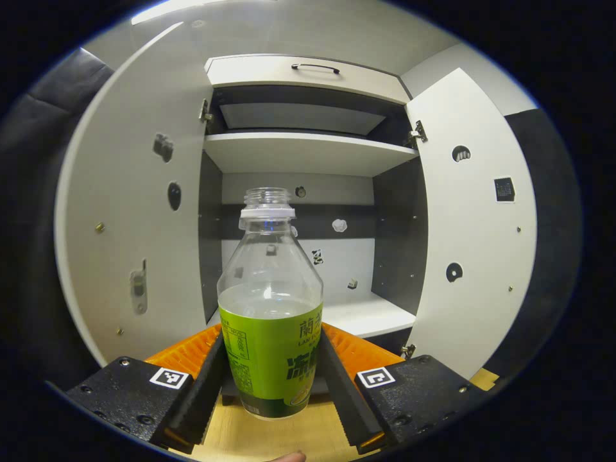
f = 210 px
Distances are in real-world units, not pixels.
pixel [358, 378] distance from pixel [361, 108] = 0.604 m.
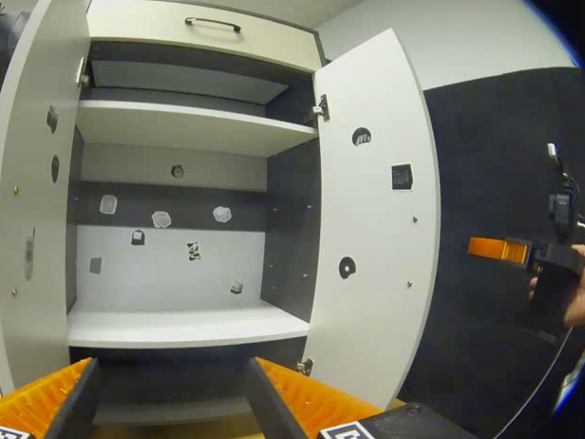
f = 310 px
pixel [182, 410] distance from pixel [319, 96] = 0.774 m.
